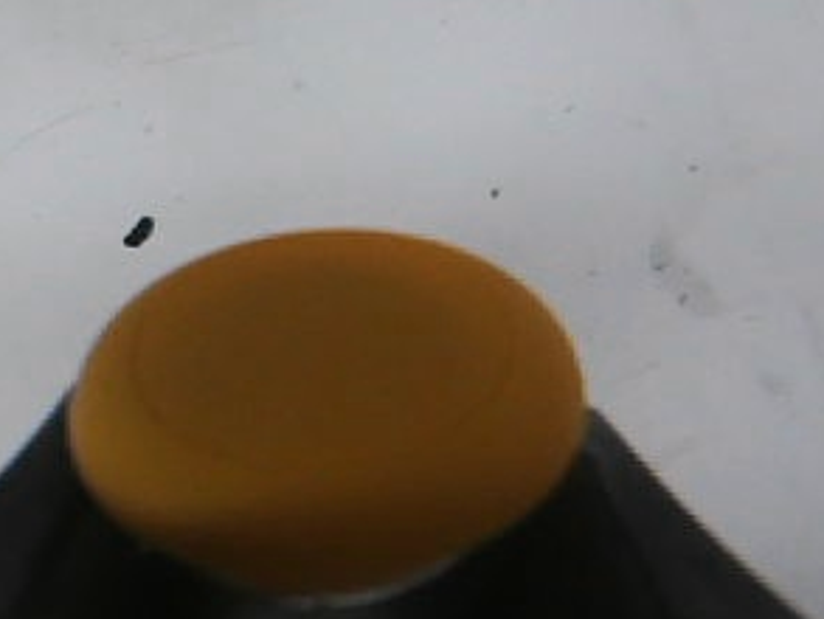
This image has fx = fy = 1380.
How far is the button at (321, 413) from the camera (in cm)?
10.0
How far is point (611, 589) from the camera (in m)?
0.091
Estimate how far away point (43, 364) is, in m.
0.224
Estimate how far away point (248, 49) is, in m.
0.231
